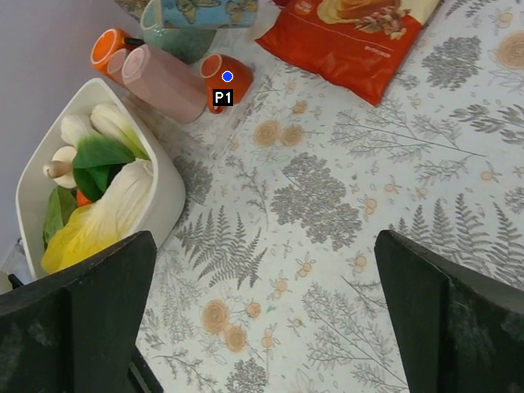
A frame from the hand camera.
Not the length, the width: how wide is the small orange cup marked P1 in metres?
0.068 meters

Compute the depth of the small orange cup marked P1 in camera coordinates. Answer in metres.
0.540 meters

